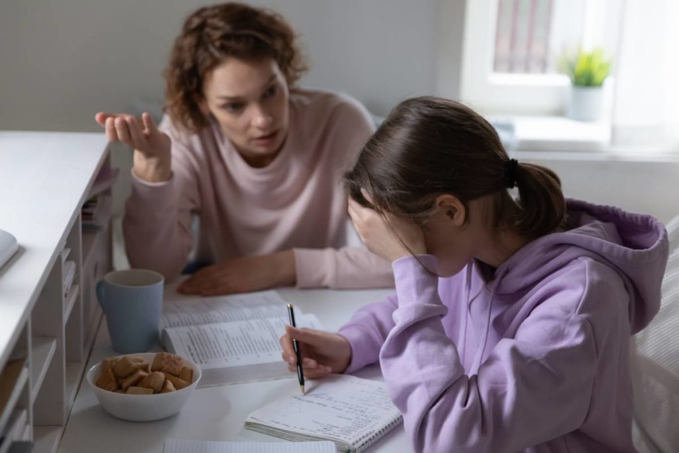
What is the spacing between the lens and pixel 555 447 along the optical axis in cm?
106

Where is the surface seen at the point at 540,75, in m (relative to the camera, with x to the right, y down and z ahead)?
(0.67, -0.50, 2.87)

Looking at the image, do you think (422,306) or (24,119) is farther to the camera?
(24,119)

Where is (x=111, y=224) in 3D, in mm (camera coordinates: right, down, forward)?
(-445, -4, 1673)

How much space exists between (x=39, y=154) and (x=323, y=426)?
655mm

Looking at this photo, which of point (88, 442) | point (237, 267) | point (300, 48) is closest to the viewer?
point (88, 442)

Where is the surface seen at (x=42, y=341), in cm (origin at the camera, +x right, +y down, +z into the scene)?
(-35, 13, 100)

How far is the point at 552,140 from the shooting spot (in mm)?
2586

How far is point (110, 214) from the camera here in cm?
155

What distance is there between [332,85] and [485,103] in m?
0.70

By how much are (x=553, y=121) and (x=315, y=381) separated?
1.81m

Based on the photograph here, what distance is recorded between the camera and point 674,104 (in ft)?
8.25

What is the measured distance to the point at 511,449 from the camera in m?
1.00

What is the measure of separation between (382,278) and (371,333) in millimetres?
344

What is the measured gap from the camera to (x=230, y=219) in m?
1.91

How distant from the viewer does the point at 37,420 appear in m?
1.06

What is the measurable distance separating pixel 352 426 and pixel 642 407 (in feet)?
1.56

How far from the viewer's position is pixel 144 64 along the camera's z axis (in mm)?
2256

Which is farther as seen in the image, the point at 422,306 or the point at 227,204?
the point at 227,204

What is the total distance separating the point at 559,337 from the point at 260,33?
103cm

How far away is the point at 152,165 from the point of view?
1636 millimetres

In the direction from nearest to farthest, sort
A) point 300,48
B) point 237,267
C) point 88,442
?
point 88,442
point 237,267
point 300,48

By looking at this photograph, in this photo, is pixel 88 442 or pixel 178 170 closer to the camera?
pixel 88 442
